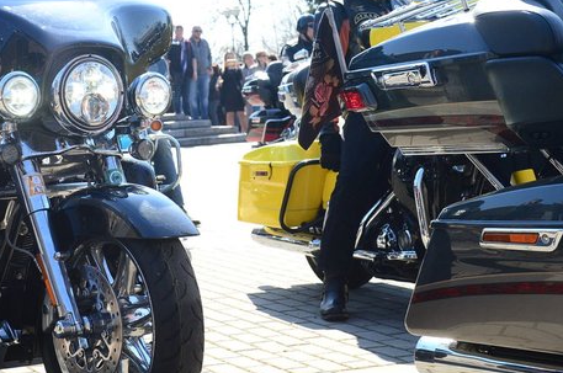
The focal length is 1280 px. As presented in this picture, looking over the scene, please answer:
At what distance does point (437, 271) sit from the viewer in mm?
3566

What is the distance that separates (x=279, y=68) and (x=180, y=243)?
492cm

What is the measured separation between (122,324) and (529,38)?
1536 millimetres

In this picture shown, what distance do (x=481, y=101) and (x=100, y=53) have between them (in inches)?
53.0

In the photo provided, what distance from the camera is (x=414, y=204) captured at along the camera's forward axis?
6193mm

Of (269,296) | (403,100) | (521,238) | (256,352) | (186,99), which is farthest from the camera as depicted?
(186,99)

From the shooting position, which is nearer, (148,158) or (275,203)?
(148,158)

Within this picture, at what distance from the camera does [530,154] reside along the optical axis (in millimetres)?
3778

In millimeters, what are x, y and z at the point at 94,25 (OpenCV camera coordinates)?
(-641, -552, 4322)

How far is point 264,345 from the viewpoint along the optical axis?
5.88 m

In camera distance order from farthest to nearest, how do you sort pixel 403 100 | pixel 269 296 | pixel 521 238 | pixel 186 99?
pixel 186 99 → pixel 269 296 → pixel 403 100 → pixel 521 238

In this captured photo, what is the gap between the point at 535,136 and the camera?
3621 mm

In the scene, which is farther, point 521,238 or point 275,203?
point 275,203

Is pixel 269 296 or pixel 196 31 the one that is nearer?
pixel 269 296

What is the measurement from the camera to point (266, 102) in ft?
28.9

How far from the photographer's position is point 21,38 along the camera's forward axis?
4.20 meters

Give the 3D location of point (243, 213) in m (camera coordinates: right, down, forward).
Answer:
(-0.23, 0.17, 7.83)

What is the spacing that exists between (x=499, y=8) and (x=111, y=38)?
1377 mm

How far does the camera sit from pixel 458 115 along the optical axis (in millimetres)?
3849

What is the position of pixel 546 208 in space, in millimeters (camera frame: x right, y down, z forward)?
(676, 55, 3322)

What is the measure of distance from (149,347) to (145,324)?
0.09 m

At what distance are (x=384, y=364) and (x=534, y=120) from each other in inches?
82.8

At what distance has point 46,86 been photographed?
416cm
